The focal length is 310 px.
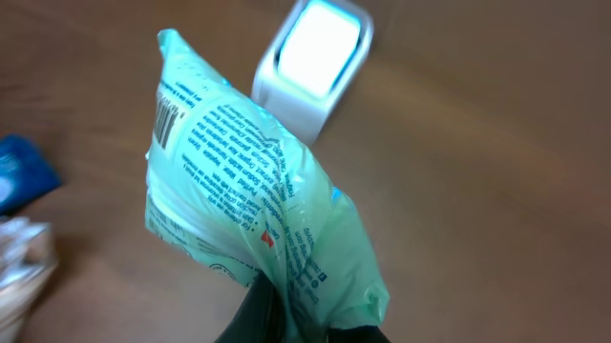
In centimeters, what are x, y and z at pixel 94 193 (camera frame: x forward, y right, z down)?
(31.5, -21.3, 2.5)

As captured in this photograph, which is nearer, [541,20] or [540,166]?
[540,166]

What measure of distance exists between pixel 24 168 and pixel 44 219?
5.4cm

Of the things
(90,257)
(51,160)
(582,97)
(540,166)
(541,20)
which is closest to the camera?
(90,257)

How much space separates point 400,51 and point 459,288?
31.6 cm

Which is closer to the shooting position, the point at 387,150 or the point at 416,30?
the point at 387,150

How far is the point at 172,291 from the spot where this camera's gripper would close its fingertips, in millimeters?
248

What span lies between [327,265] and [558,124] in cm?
50.5

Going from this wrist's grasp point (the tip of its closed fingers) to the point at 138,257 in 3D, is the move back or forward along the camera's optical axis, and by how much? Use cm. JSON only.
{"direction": "forward", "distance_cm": 20.6}

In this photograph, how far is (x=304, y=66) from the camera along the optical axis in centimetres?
32.1

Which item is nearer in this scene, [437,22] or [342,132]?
[342,132]

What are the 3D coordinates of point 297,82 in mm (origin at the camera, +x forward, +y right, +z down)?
(320, -5, -91)

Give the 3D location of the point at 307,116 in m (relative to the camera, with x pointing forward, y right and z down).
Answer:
(0.328, 0.006, -0.056)

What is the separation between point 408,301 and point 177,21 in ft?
1.446

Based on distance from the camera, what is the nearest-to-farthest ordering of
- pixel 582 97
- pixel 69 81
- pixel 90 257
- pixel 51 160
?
pixel 90 257, pixel 51 160, pixel 69 81, pixel 582 97

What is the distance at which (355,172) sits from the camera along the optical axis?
1.192 ft

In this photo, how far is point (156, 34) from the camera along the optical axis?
39.4cm

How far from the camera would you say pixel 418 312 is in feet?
1.040

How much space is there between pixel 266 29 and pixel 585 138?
468mm

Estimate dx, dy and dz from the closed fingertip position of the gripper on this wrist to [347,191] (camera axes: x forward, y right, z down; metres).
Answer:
(0.259, 0.051, -0.010)

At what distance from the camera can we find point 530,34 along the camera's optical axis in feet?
1.605

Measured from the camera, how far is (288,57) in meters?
0.322

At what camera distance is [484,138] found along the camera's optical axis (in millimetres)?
406

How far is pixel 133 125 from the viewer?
34.7cm

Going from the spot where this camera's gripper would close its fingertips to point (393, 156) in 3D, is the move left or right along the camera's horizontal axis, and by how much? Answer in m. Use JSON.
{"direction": "right", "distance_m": 0.111}

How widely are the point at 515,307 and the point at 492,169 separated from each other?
0.530 feet

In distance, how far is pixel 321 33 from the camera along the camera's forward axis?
0.323 meters
